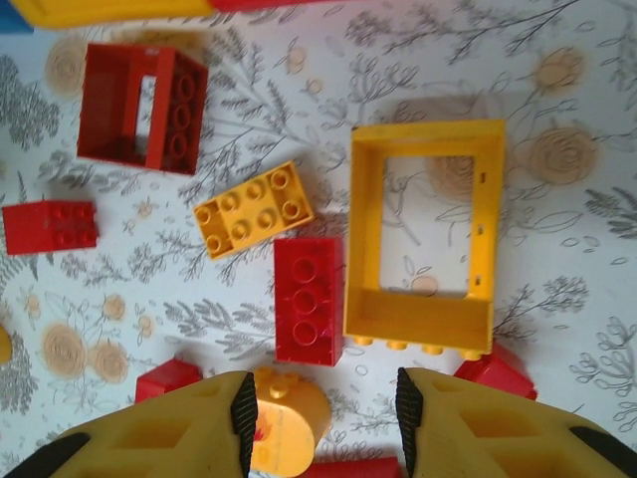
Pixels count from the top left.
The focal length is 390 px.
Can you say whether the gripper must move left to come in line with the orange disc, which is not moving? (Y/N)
Y.

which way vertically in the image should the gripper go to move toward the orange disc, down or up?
Down.

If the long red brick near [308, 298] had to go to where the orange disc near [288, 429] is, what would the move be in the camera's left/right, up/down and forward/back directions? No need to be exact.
Left 1 centimeter, then down 6 centimeters, then back 0 centimeters.

